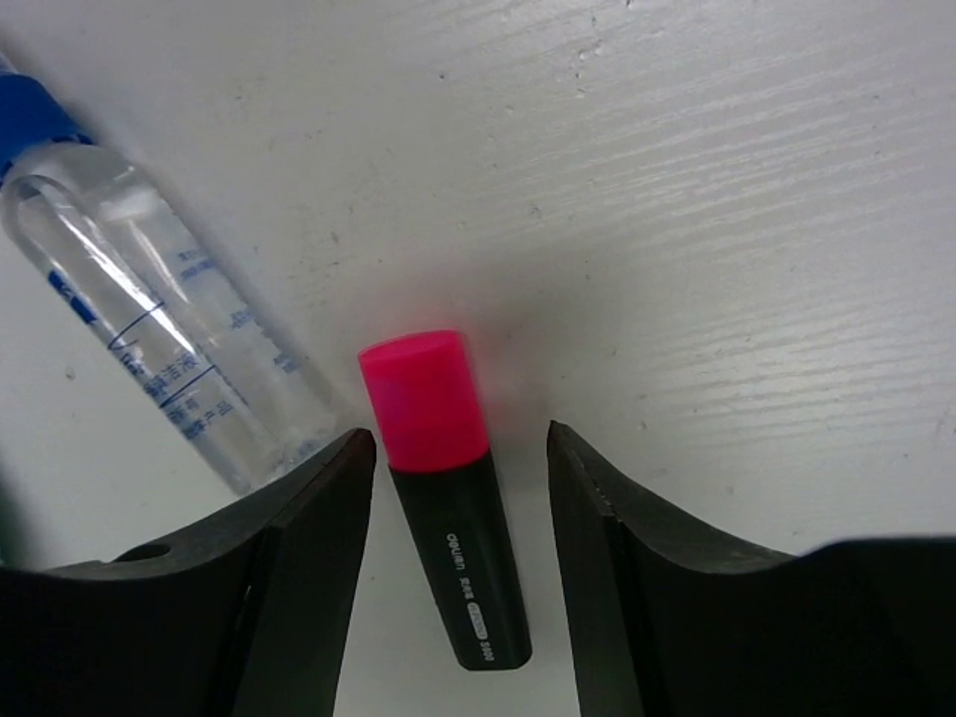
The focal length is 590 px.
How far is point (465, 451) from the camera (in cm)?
14.8
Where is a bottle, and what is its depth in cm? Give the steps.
Location: (84, 215)
Opposite edges: (81, 319), (187, 230)
Apparent size = √((187 − 81)² + (319 − 230)²) = 138 px
Physical size ≈ 3.1 cm
Distance from the camera = focal length × physical size / apparent size = 590 × 3.1 / 138 = 13.3 cm
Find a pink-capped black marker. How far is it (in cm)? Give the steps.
Location: (429, 417)
Opposite edges: (407, 517), (499, 491)
Apparent size = √((499 − 407)² + (517 − 491)²) = 96 px
Physical size ≈ 2.5 cm
Distance from the camera = focal length × physical size / apparent size = 590 × 2.5 / 96 = 15.4 cm
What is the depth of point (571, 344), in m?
0.15
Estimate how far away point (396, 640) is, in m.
0.19
